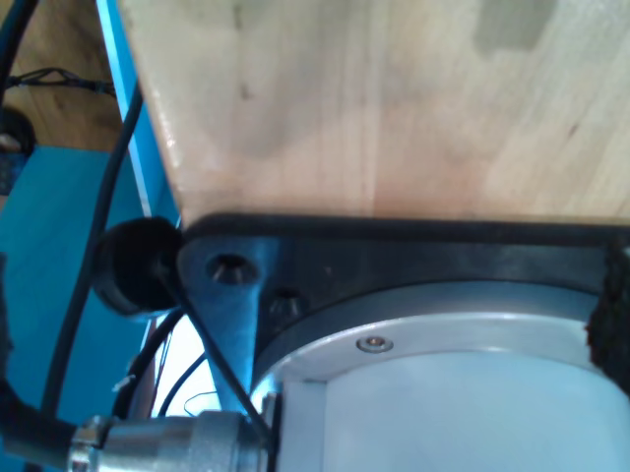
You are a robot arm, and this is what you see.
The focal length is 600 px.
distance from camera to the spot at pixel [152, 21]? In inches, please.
around 4 inches
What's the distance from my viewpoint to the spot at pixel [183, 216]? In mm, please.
around 134 millimetres
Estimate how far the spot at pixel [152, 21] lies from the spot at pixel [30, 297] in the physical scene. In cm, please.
around 118 centimetres
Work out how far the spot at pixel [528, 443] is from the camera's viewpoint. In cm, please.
around 12 centimetres
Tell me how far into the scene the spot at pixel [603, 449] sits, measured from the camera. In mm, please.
around 128 millimetres
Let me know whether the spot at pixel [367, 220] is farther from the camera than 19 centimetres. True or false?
false
